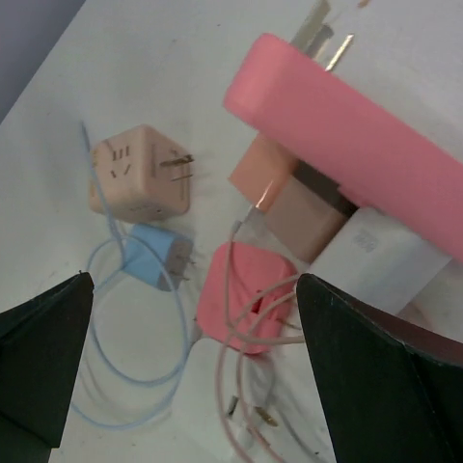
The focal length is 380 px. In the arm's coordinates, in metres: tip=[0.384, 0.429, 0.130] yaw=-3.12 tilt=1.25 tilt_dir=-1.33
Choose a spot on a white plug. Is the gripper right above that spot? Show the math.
White plug: pixel (193, 409)
Where the gripper would land: (283, 308)
Offset right in the image ≈ -0.066 m
Offset up in the image ≈ -0.061 m
Image right, in the arm's axes = (cos(yaw), sin(yaw)) = (cos(-3.12), sin(-3.12)) = (-1.000, -0.022)
Image up, in the arm's axes = (-sin(yaw), cos(yaw)) = (0.022, -1.000)
Move = offset right × image right + offset up × image up = -0.066 × (-1.000, -0.022) + (-0.061) × (0.022, -1.000) = (0.065, 0.062) m
Target = tip + move = (0.384, 0.429) + (0.065, 0.062) = (0.449, 0.491) m
Distance to move = √(0.065² + 0.062²) = 0.090 m
Lined up (within 0.02 m)? 0.090 ≥ 0.02, so no
